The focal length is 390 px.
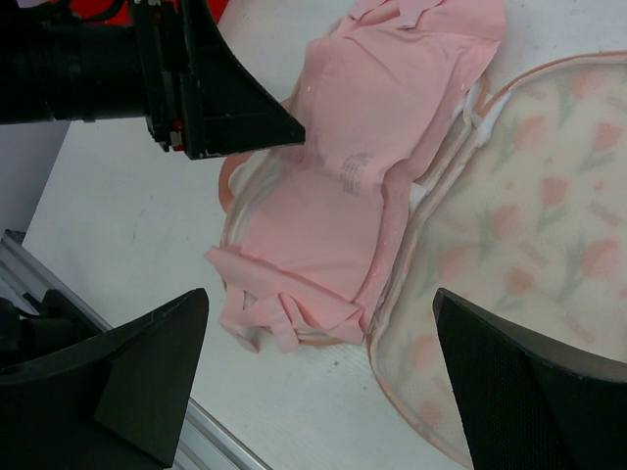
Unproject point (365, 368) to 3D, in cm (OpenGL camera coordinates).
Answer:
(3.7, -10.7, -32.2)

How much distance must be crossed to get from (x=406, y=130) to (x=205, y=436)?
1.136 ft

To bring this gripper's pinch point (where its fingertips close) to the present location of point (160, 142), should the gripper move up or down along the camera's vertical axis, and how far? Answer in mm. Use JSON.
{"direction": "up", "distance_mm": 80}

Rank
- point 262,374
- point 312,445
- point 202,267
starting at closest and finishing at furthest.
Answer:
point 312,445 → point 262,374 → point 202,267

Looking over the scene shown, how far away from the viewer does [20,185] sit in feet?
2.096

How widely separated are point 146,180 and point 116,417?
47.4cm

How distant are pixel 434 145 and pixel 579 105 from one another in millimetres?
108

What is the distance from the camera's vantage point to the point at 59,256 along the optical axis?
57.4 cm

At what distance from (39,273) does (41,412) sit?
2.125 ft

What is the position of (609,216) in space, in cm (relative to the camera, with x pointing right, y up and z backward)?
(19.7, 1.7, -26.0)

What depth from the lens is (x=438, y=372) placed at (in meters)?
0.294

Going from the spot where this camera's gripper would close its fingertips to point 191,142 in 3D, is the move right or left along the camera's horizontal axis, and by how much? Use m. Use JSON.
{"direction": "left", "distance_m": 0.075}

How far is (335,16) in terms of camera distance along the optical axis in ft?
1.322

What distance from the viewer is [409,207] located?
0.304 m

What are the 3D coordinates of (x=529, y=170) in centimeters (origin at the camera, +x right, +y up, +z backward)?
(15.7, 5.3, -28.9)

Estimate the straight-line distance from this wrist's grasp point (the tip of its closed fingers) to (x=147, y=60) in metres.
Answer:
0.164

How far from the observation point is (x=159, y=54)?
212mm

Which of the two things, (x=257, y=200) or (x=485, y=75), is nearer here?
(x=485, y=75)

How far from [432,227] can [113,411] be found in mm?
272

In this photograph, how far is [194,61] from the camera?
21.4 centimetres

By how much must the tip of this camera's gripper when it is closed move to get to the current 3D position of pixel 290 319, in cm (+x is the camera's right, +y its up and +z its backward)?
(-2.5, -4.8, -17.5)

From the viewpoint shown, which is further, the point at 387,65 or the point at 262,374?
the point at 262,374

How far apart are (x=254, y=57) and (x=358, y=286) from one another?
0.309 m

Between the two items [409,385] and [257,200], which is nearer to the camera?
[409,385]

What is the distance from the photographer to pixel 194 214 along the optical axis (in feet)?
1.476

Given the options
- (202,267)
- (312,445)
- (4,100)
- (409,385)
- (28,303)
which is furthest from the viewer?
(28,303)

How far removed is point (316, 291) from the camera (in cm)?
31.6
